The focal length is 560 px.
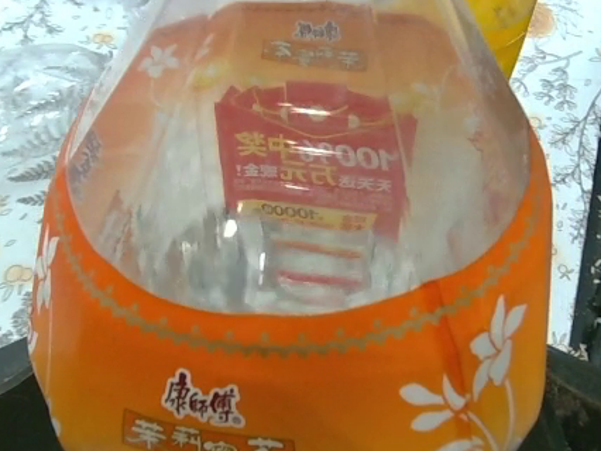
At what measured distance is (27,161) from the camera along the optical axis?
355mm

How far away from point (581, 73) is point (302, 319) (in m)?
0.425

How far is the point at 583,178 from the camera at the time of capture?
372 millimetres

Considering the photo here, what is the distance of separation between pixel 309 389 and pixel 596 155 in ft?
1.263

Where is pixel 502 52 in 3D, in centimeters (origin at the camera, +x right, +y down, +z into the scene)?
(7.4, -6.3, 20.3)

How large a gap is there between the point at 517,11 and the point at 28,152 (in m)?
0.302

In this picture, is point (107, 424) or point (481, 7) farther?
point (481, 7)

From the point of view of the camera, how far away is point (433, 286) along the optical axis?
0.199ft

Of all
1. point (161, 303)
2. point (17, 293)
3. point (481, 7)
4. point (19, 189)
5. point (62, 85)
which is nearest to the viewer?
point (161, 303)

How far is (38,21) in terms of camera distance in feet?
1.321

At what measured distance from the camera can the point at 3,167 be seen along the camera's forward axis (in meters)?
0.352

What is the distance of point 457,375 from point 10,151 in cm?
36.6

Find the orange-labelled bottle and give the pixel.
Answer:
(289,314)

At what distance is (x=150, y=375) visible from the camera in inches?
2.46

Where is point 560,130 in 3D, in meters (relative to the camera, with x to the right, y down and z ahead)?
(0.181, -0.066, 0.386)

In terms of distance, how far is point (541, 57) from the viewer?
0.414 metres

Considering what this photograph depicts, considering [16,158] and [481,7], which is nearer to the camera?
[481,7]

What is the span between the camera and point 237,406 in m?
0.062
